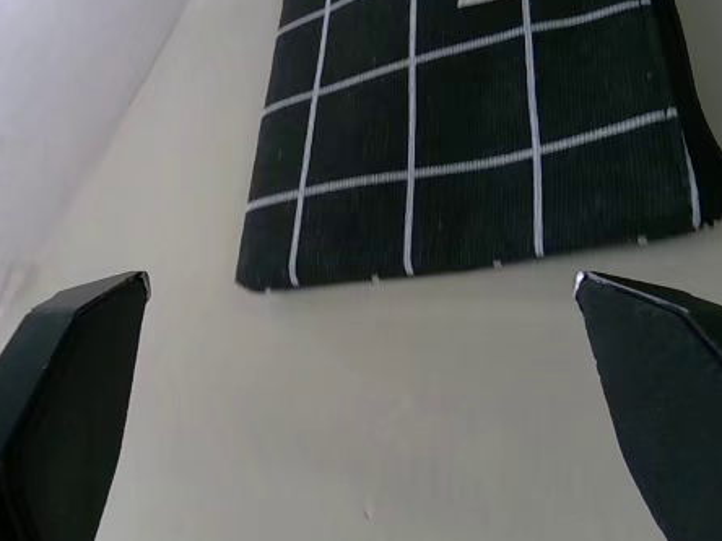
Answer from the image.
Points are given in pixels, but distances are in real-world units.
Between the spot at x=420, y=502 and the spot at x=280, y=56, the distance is 16 cm.
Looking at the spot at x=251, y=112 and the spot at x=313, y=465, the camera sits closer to the spot at x=313, y=465.
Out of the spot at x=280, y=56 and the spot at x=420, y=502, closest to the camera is the spot at x=420, y=502.
